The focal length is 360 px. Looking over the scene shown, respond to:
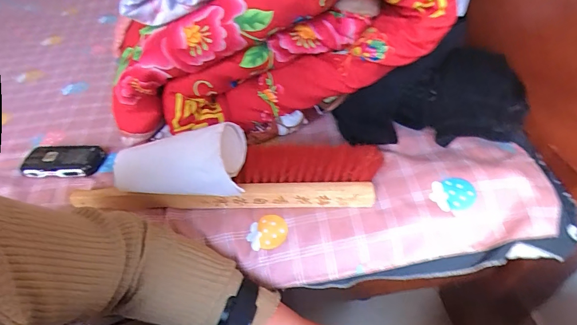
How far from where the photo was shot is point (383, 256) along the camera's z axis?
0.418 meters

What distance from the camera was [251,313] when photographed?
391mm

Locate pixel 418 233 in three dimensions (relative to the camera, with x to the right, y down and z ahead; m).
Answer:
(0.152, 0.083, 0.420)

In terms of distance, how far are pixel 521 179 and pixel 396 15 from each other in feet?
0.832

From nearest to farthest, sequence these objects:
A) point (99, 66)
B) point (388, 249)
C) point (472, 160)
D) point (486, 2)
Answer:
point (388, 249)
point (472, 160)
point (486, 2)
point (99, 66)

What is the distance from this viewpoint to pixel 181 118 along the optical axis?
0.486 metres

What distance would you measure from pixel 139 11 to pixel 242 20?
13.5cm

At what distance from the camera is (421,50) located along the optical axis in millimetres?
435

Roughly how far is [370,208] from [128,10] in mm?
378

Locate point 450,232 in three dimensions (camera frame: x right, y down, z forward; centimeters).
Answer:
(19.2, 8.3, 42.3)

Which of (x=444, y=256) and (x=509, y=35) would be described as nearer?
(x=444, y=256)

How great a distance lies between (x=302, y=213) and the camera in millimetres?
447

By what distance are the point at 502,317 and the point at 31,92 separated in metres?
1.072

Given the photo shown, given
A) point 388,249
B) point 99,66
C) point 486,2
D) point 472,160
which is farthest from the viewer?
point 99,66

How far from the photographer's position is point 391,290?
61.7cm

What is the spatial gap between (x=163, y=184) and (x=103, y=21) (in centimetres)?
77.5

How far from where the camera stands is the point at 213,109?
0.492 meters

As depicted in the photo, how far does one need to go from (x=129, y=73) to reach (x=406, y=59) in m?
0.344

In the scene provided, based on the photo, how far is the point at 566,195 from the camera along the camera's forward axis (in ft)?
1.479

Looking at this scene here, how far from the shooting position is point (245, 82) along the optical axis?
18.69 inches

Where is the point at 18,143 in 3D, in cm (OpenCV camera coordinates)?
(-43.9, -3.1, 58.1)

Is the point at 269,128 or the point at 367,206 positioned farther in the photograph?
the point at 269,128

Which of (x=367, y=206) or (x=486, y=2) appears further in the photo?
(x=486, y=2)
